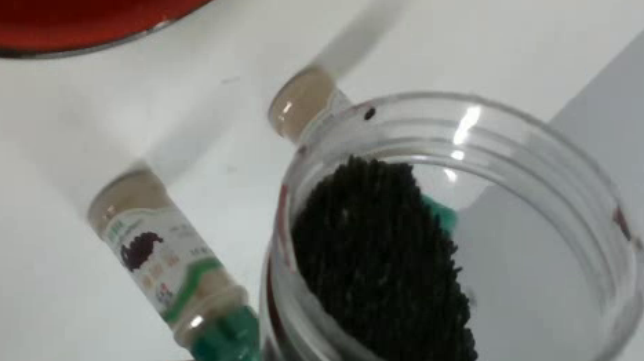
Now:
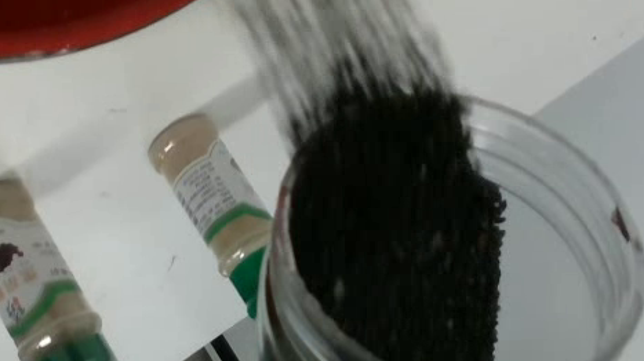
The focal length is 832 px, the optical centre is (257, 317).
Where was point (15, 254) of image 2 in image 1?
[156, 241]
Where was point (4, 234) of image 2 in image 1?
[143, 224]
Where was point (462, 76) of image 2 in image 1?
out of view
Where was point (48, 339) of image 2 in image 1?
[199, 318]
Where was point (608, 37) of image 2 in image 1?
out of view
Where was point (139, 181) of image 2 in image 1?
[264, 148]
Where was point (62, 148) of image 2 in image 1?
[183, 128]
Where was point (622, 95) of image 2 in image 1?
out of view
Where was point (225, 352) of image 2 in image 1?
hidden
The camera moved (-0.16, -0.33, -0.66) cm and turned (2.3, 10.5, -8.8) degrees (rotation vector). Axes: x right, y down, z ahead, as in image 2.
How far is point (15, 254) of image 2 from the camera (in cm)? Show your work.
Match in image 1: (156, 241)
Lens distortion: small
With the camera's turn undone = (156, 241) rotated by (-2.3, -10.5, 8.8) degrees = (8, 245)
Disparity in y = 245 - 254 = -9 px, too small to triangulate
Estimated depth ~ 35.1 cm
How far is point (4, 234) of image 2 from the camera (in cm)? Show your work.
Match in image 1: (143, 224)
Lens distortion: small
With the camera's turn undone = (143, 224) rotated by (-2.3, -10.5, 8.8) degrees = (-3, 226)
Disparity in y = 226 - 234 = -8 px, too small to triangulate
Estimated depth ~ 35.3 cm
